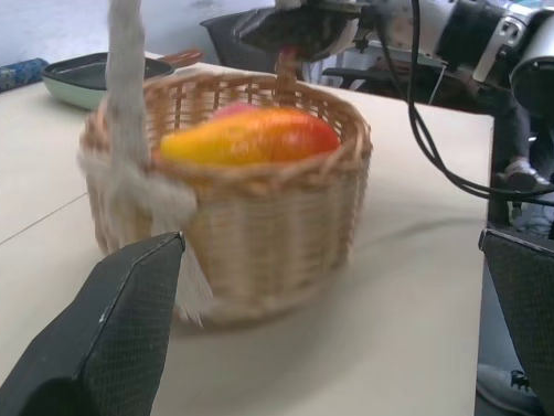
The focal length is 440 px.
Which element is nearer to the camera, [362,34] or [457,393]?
[457,393]

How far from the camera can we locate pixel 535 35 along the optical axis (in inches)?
13.19

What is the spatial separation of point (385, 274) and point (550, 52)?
0.21m

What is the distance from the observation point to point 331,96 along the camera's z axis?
1.111 feet

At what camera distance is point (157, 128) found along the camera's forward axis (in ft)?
1.16

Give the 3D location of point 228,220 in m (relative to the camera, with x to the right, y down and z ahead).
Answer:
(-0.024, 0.006, 0.219)

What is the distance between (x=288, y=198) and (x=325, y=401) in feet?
0.42

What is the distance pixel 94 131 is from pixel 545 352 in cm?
26.4

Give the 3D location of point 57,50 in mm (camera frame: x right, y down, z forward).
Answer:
(-408, -294, 809)

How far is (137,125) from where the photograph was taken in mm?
186

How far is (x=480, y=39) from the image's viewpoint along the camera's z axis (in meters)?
0.35

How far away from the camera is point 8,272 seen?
339mm

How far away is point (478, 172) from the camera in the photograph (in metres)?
0.54

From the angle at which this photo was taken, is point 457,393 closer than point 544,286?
No

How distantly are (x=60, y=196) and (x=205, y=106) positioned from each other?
18.3cm

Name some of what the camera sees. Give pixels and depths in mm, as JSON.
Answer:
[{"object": "basket", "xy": [263, 224], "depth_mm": 228}]

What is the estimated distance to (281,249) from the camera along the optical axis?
24.7cm
